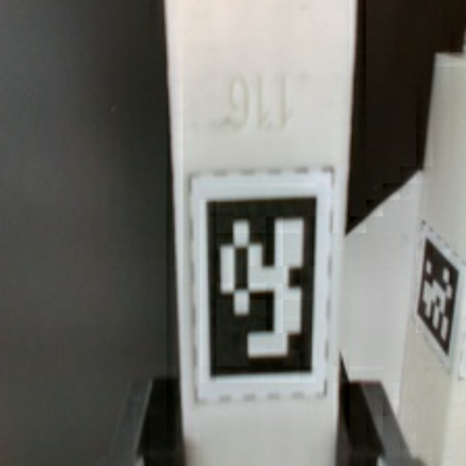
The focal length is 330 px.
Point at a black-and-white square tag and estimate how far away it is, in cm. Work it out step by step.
Location: (261, 242)
Edges: (194, 286), (329, 283)
Size in the image = sqrt((329 - 194)^2 + (286 - 283)^2) = 135 px
Real size ≈ 2.7 cm
Depth = focal length * real size / size in the image = 330 * 2.7 / 135 = 6.6 cm
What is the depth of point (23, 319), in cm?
14.0
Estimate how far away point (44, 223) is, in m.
0.132
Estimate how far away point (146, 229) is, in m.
0.136
